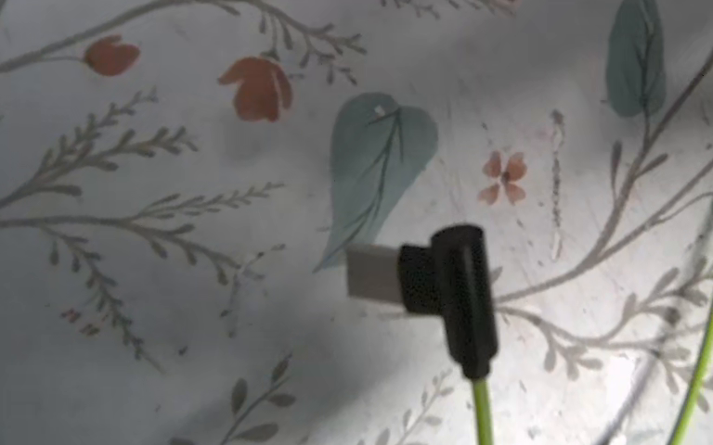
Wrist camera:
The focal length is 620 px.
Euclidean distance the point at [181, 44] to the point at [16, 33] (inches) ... 1
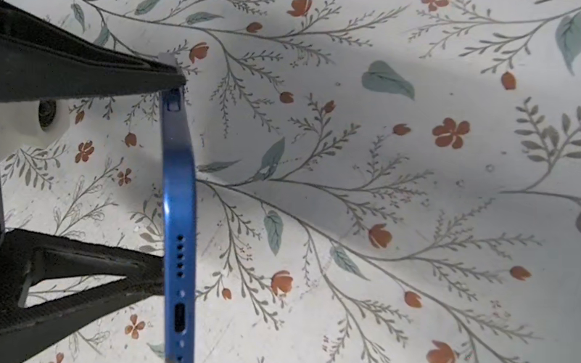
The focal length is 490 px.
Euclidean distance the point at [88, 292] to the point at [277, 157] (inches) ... 5
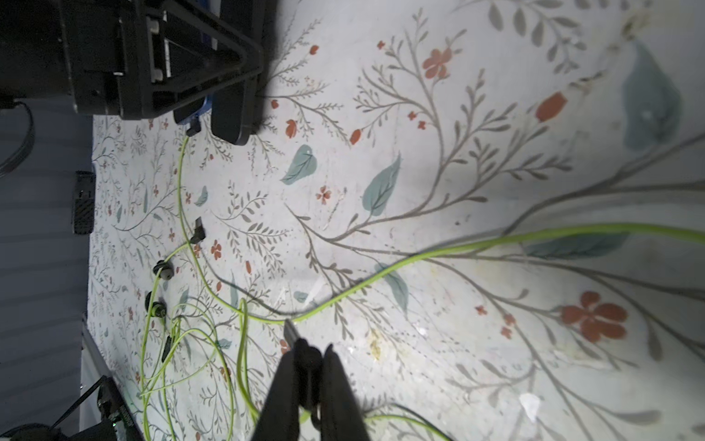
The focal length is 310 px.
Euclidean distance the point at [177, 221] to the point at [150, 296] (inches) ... 3
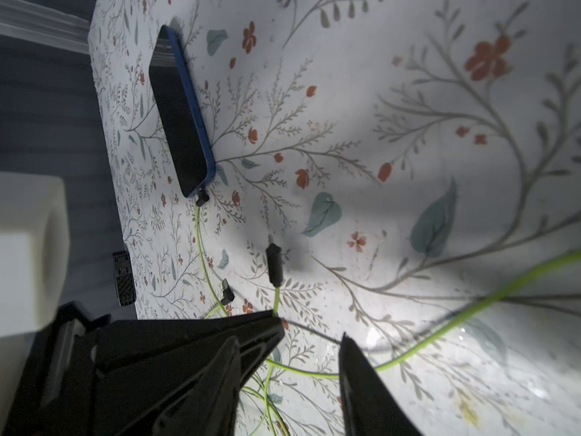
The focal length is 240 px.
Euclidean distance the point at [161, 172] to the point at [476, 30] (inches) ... 13
